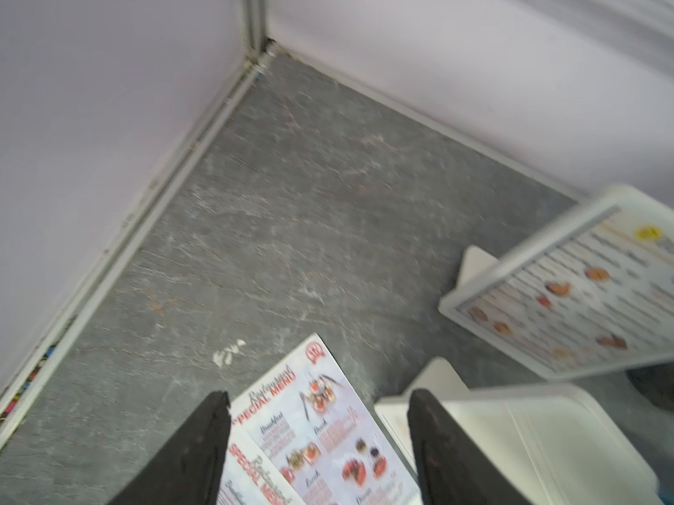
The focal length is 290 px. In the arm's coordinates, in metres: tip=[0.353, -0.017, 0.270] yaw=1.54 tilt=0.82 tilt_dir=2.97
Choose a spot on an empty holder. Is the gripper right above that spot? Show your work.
Empty holder: pixel (542, 435)
Spot straight below the gripper: (280, 370)
Error right in the picture ≈ 0.161 m
Error up in the picture ≈ -0.031 m
Picture right, in the arm's axes = (cos(yaw), sin(yaw)) = (cos(1.54), sin(1.54)) = (0.031, 1.000)
Picture up, in the arm's axes = (-sin(yaw), cos(yaw)) = (-1.000, 0.031)
Move = error right * picture right + error up * picture up = 0.161 * (0.031, 1.000) + (-0.031) * (-1.000, 0.031) = (0.036, 0.160) m
Target = tip + move = (0.353, -0.017) + (0.036, 0.160) = (0.389, 0.143) m
Distance to move = sqrt(0.036^2 + 0.160^2) = 0.164 m
Lined up (within 0.02 m)? 0.164 >= 0.02, so no
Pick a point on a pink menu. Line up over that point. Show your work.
Pink menu: pixel (321, 435)
Spot straight below the gripper: (280, 370)
Error right in the picture ≈ 0.048 m
Error up in the picture ≈ -0.064 m
Picture right, in the arm's axes = (cos(yaw), sin(yaw)) = (cos(1.54), sin(1.54)) = (0.031, 1.000)
Picture up, in the arm's axes = (-sin(yaw), cos(yaw)) = (-1.000, 0.031)
Move = error right * picture right + error up * picture up = 0.048 * (0.031, 1.000) + (-0.064) * (-1.000, 0.031) = (0.065, 0.046) m
Target = tip + move = (0.353, -0.017) + (0.065, 0.046) = (0.418, 0.029) m
Distance to move = sqrt(0.065^2 + 0.046^2) = 0.080 m
Lined up before the move (within 0.02 m)? 0.080 >= 0.02, so no
